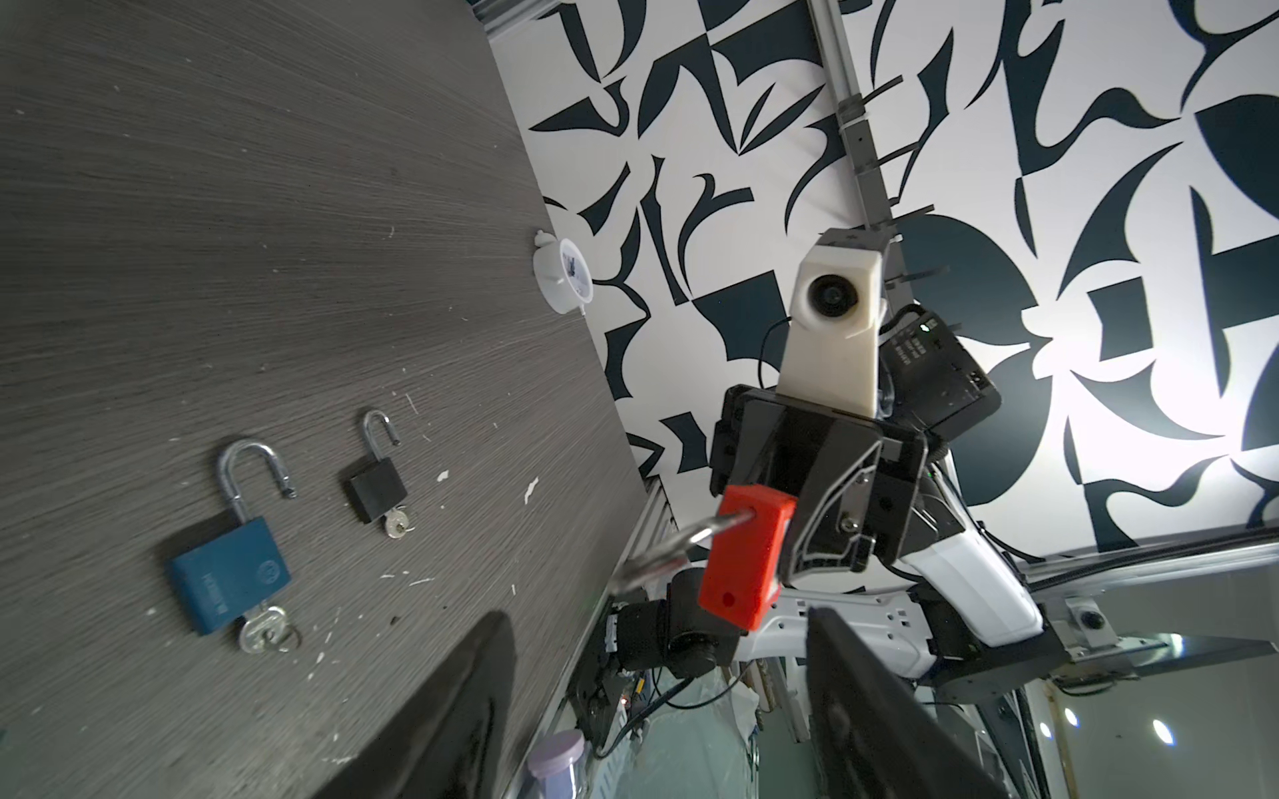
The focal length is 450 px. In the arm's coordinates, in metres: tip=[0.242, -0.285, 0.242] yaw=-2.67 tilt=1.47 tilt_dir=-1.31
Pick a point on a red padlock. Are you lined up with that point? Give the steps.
Red padlock: pixel (739, 580)
Going straight down, the gripper lands at: (46, 776)
Gap right in the image ≈ 0.046 m
Gap up in the image ≈ 0.031 m
Image right, in the arm's axes = (cos(yaw), sin(yaw)) = (cos(-2.67), sin(-2.67)) = (-0.891, -0.454)
Image up, in the arm's axes = (-sin(yaw), cos(yaw)) = (0.454, -0.891)
Move = gap right × image right + gap up × image up = 0.046 × (-0.891, -0.454) + 0.031 × (0.454, -0.891) = (-0.027, -0.049) m
Goal = tip + move = (0.242, -0.285) + (-0.027, -0.049) = (0.215, -0.334) m
Length of the move = √((-0.027)² + (-0.049)²) = 0.056 m
Lined up (within 0.02 m)? 0.056 ≥ 0.02, so no
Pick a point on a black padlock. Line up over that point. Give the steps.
Black padlock: pixel (380, 492)
Going straight down, the gripper lands at: (46, 776)
Gap right in the image ≈ 0.048 m
Gap up in the image ≈ 0.137 m
Image right, in the arm's axes = (cos(yaw), sin(yaw)) = (cos(-2.67), sin(-2.67)) = (-0.891, -0.454)
Image up, in the arm's axes = (-sin(yaw), cos(yaw)) = (0.454, -0.891)
Move = gap right × image right + gap up × image up = 0.048 × (-0.891, -0.454) + 0.137 × (0.454, -0.891) = (0.019, -0.144) m
Goal = tip + move = (0.242, -0.285) + (0.019, -0.144) = (0.261, -0.429) m
Length of the move = √(0.019² + (-0.144)²) = 0.145 m
Lined up to begin with (within 0.02 m)? 0.145 ≥ 0.02, so no
